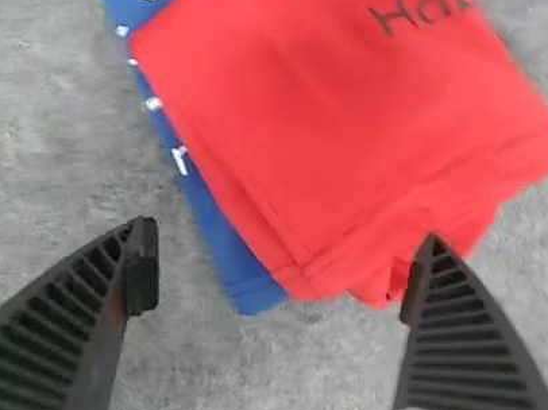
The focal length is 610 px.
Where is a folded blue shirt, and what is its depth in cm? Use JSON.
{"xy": [254, 277], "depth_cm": 27.9}
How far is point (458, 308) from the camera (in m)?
0.101
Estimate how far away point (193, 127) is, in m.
0.257
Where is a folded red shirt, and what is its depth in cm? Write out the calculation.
Pixel: (354, 97)
Edge pixels: (212, 189), (482, 15)
Span in the image = √((482 - 212)² + (189 - 15)²) = 321 px
True span ≈ 13.5 cm
Distance from the camera = focal length · true span / span in the image = 610 · 13.5 / 321 = 25.7 cm
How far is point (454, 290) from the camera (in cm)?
10.6
